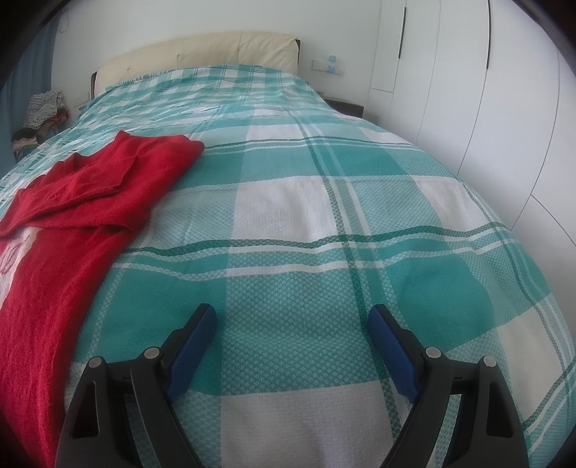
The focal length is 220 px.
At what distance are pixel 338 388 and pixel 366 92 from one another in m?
2.043

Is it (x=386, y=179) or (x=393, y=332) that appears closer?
(x=393, y=332)

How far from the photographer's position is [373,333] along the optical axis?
96 mm

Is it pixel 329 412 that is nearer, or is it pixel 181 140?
pixel 329 412

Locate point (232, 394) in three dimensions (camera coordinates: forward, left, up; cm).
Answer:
(7.6, 2.5, -6.2)

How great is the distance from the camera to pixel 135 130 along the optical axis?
34.4 cm

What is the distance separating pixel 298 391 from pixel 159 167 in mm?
219

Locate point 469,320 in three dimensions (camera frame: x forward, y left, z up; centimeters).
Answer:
(9.6, -10.8, -4.4)

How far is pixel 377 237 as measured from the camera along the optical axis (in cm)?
14.7

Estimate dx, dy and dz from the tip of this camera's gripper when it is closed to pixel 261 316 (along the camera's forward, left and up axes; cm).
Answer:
(-2.7, 1.5, 0.3)

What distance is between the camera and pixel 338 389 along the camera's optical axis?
0.253 ft

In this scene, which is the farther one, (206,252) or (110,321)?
(206,252)

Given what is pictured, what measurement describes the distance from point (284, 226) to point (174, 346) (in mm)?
106

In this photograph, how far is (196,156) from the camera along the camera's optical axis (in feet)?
0.696

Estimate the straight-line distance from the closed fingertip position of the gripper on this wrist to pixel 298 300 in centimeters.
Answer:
2.1

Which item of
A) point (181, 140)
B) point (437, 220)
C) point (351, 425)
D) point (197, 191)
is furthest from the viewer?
point (181, 140)

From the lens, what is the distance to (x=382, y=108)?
131.9 centimetres

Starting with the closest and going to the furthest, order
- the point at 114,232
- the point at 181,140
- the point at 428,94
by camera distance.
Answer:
the point at 114,232, the point at 181,140, the point at 428,94

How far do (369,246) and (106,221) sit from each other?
0.197 metres

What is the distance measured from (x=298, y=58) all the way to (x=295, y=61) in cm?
4.9

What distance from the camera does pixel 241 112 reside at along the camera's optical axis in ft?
1.353

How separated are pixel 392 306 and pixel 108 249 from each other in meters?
0.185

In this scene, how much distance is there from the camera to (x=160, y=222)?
0.503 feet

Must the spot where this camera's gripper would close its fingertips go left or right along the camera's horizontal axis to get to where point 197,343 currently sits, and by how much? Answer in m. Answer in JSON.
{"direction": "left", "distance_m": 0.040}

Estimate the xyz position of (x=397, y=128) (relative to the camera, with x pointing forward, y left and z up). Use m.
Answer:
(1.198, -0.710, 0.790)

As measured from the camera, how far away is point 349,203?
0.171 m

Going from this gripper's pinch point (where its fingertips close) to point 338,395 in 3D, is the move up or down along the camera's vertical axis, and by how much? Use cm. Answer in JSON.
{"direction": "down", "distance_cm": 2.4}
